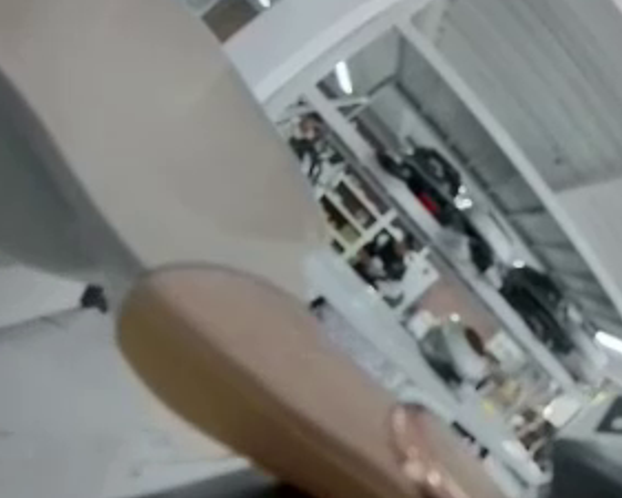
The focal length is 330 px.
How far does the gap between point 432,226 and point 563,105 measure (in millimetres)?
1752

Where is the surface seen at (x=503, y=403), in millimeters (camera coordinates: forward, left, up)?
(1497, -1000, -874)

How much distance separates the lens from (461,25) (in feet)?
7.33

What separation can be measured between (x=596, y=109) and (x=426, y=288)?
4.37 metres

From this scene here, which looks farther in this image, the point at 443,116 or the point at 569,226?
the point at 443,116

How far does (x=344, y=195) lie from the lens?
6071 millimetres

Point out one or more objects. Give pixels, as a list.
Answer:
- handle [330, 434]
- pan bowl [40, 71]

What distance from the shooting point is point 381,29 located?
1101 mm

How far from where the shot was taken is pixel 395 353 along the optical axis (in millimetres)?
1141

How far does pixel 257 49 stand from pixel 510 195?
116.5 centimetres

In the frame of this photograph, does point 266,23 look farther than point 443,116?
No

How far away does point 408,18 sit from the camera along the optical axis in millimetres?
1088

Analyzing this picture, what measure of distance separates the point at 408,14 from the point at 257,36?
0.53 meters

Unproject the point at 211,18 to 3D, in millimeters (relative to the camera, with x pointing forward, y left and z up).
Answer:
(5878, 2069, 4050)

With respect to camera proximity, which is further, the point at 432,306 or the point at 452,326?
the point at 432,306

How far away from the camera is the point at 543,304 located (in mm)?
1045

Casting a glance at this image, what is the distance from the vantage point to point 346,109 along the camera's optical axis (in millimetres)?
1646

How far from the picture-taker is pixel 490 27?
77.34 inches
